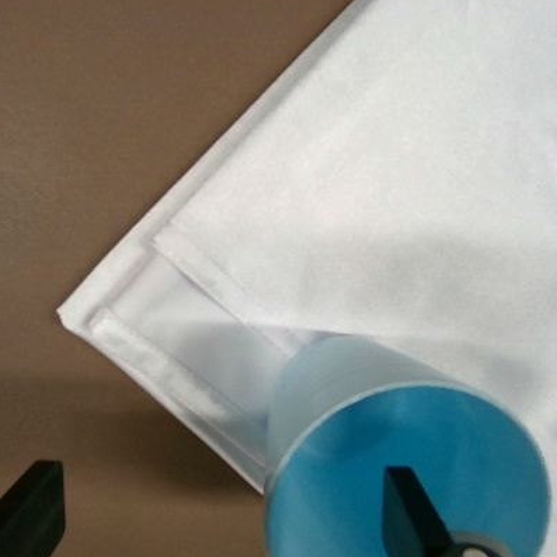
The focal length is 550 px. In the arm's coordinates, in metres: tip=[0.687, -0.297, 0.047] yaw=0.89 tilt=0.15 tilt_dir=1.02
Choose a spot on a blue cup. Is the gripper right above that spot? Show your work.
Blue cup: pixel (348, 397)
Where the gripper would land: (213, 435)
Error right in the image ≈ 0.034 m
Error up in the image ≈ 0.031 m
Image right, in the arm's axes = (cos(yaw), sin(yaw)) = (cos(0.89), sin(0.89)) = (0.629, 0.777)
Image up, in the arm's axes = (-sin(yaw), cos(yaw)) = (-0.777, 0.629)
Move = error right * image right + error up * image up = 0.034 * (0.629, 0.777) + 0.031 * (-0.777, 0.629) = (-0.003, 0.046) m
Target = tip + move = (0.687, -0.297) + (-0.003, 0.046) = (0.684, -0.251) m
Length of the move = sqrt((-0.003)^2 + 0.046^2) = 0.046 m
Lined up (within 0.02 m)? 0.046 >= 0.02, so no
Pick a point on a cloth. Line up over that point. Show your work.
Cloth: pixel (465, 187)
Where the gripper would land: (213, 435)
Error right in the image ≈ 0.105 m
Error up in the image ≈ 0.096 m
Image right, in the arm's axes = (cos(yaw), sin(yaw)) = (cos(0.89), sin(0.89)) = (0.629, 0.777)
Image up, in the arm's axes = (-sin(yaw), cos(yaw)) = (-0.777, 0.629)
Move = error right * image right + error up * image up = 0.105 * (0.629, 0.777) + 0.096 * (-0.777, 0.629) = (-0.009, 0.142) m
Target = tip + move = (0.687, -0.297) + (-0.009, 0.142) = (0.678, -0.155) m
Length of the move = sqrt((-0.009)^2 + 0.142^2) = 0.142 m
Lined up to begin with (within 0.02 m)? 0.142 >= 0.02, so no
